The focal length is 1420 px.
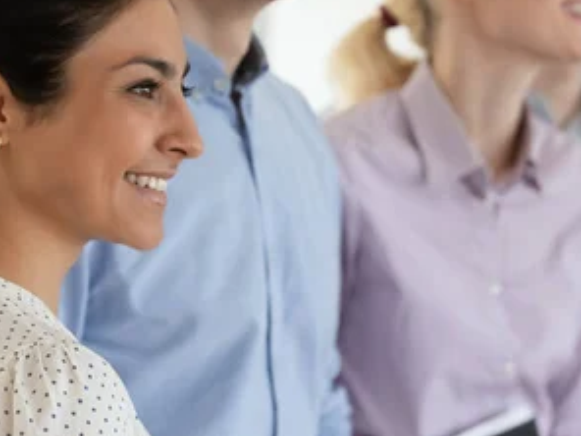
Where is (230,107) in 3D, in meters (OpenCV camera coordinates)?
(-0.06, -0.10, 1.33)

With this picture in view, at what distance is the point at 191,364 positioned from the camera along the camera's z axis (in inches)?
47.9

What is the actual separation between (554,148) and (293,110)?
473 mm

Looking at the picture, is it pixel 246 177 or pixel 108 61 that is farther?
pixel 246 177

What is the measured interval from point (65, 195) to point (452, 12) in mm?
907

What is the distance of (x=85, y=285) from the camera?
1140 millimetres

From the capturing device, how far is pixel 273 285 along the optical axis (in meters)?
1.30

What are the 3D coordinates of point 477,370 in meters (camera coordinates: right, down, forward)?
(0.22, 0.18, 1.64)

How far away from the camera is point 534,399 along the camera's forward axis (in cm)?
170

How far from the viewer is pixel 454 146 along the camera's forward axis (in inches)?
67.4

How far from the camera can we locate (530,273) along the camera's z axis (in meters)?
1.72

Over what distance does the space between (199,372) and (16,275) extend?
30cm

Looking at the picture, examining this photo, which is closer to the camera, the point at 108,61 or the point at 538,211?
the point at 108,61

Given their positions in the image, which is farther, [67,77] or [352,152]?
[352,152]

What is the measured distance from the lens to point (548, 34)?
5.54 ft

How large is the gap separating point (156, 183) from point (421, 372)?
2.21 ft

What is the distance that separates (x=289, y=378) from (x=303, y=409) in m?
0.05

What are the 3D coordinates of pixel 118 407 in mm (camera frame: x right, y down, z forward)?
(-104, 115, 882)

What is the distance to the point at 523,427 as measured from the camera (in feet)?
5.17

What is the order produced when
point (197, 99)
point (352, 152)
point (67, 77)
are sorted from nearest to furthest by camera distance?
point (67, 77) < point (197, 99) < point (352, 152)

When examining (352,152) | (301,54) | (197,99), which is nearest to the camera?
(197,99)

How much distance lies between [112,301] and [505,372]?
2.08 feet

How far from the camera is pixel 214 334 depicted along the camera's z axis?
1.23 meters
